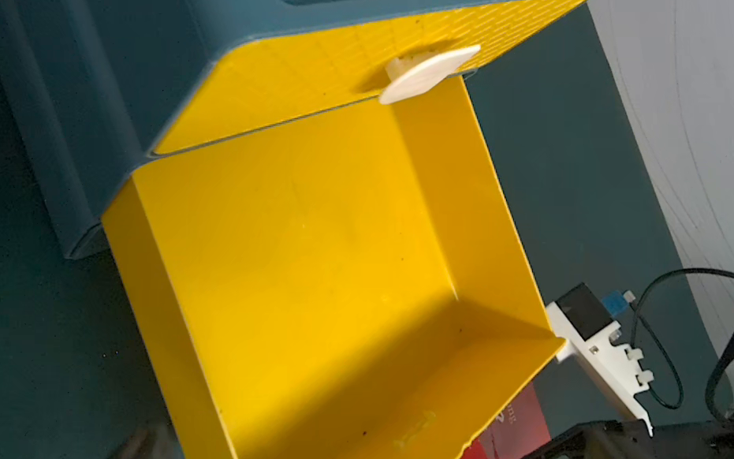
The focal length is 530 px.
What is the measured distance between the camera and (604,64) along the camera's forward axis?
26.95 inches

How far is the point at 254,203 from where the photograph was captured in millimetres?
264

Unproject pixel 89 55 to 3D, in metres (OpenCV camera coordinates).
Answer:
(-0.087, -0.051, 0.163)

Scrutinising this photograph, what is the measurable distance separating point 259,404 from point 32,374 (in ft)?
0.36

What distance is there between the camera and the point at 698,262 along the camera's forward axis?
711mm

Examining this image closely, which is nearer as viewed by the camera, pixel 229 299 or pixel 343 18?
pixel 343 18

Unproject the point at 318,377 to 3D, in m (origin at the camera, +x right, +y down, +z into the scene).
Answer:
(-0.024, 0.066, 0.270)

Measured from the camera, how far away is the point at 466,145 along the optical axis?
30.1cm

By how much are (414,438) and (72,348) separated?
0.17 meters

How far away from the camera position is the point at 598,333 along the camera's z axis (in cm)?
35.3

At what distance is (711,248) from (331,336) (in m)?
0.63

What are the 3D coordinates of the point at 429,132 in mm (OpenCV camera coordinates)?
(38, -56, 316)

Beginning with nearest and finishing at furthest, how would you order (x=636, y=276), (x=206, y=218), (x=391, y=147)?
(x=206, y=218), (x=391, y=147), (x=636, y=276)

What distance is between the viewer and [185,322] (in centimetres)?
17.8

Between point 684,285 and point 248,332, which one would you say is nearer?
point 248,332

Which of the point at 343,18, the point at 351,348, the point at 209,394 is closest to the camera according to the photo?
the point at 343,18

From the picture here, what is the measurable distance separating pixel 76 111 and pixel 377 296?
17.3 cm

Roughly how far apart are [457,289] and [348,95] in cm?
17.4

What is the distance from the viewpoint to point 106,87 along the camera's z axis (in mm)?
162

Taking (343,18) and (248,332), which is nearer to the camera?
(343,18)

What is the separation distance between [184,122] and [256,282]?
125 millimetres

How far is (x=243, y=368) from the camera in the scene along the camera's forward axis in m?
0.25

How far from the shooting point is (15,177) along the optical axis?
10.70 inches
